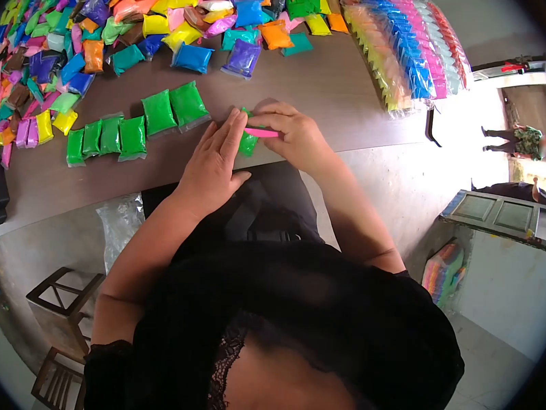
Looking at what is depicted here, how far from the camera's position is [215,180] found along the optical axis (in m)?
0.272

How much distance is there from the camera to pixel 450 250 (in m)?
1.276

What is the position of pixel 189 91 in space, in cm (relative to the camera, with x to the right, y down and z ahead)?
(-13.4, -18.4, 28.6)

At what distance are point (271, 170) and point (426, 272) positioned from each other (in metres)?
1.787

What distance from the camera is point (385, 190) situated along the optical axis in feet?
3.933

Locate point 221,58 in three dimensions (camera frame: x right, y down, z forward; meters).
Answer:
(-0.089, -0.260, 0.298)

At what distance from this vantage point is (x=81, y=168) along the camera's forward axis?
0.256m

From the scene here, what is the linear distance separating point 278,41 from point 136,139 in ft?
0.970

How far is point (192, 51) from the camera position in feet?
0.868

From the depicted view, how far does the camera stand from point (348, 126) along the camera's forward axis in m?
0.372

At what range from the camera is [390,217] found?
1.265 metres

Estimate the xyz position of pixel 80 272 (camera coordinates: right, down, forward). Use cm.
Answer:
(-106.7, 39.3, 75.1)

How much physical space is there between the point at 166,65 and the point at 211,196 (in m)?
0.254

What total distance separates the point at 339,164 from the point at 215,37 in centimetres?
31.3

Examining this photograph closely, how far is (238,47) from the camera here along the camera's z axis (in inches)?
10.91

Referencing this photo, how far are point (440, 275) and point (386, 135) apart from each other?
1636mm

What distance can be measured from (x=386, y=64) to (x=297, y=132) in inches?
10.91

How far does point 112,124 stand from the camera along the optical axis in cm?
25.3

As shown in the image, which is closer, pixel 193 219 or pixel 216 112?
pixel 193 219

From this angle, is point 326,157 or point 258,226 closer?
point 326,157
